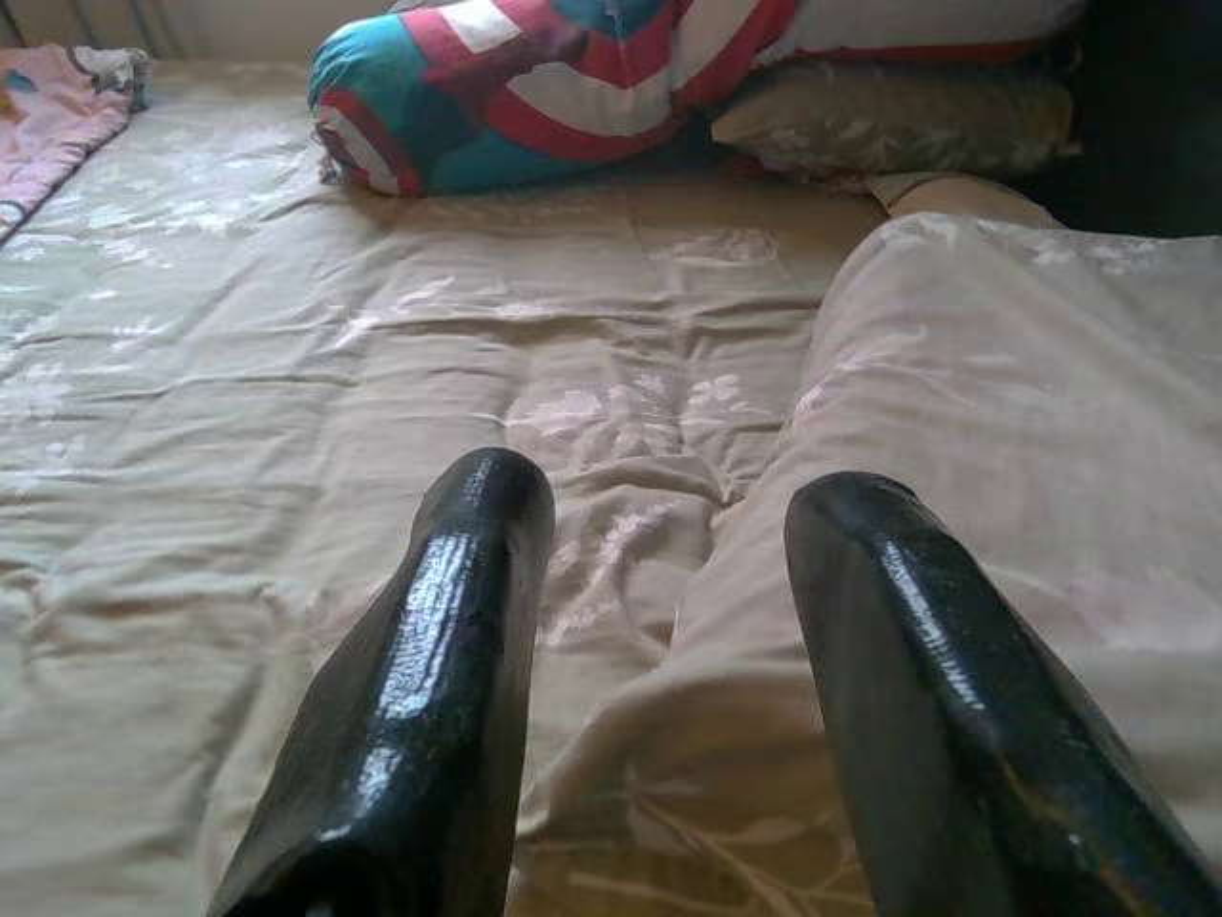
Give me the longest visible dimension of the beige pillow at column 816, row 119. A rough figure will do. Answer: 39 centimeters
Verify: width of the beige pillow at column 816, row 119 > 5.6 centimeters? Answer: Yes
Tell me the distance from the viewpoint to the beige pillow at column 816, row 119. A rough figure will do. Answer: 80 centimeters
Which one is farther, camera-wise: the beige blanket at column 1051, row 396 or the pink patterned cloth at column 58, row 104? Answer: The pink patterned cloth
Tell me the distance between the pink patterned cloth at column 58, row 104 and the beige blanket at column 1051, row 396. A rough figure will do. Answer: 115 centimeters
